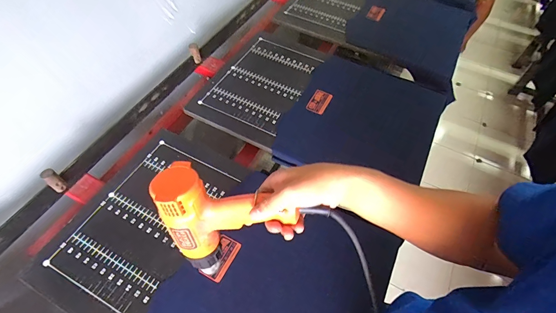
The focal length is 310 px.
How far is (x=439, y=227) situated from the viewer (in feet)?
1.30

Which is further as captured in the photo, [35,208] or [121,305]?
[35,208]

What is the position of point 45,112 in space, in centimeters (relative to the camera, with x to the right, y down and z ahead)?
(-52.8, -10.0, 69.8)

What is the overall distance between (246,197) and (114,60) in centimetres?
58.5

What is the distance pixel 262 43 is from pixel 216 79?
8.45 inches

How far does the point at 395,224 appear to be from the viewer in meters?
0.41

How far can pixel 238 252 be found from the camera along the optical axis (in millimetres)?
595

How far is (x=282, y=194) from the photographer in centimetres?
36.4

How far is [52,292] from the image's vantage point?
53.5cm

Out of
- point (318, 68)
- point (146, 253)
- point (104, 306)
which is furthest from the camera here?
point (318, 68)

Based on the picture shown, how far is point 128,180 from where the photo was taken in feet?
2.23

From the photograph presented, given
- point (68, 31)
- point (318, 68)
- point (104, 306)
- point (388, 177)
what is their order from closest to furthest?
point (388, 177) < point (104, 306) < point (68, 31) < point (318, 68)

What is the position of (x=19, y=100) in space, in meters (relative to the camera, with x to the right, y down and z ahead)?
(-0.553, -0.119, 0.657)

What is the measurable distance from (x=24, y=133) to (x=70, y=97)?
4.79 inches

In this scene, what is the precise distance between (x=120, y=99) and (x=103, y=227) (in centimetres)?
34.8

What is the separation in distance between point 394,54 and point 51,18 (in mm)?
992

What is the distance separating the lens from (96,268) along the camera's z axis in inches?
22.28

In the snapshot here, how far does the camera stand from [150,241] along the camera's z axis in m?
0.60

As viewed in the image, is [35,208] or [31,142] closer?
[35,208]

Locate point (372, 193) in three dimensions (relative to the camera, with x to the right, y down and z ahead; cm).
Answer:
(11.9, 4.7, 38.7)

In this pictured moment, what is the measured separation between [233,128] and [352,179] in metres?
0.46

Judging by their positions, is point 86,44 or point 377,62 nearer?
point 86,44

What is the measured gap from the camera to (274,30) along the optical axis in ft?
3.45
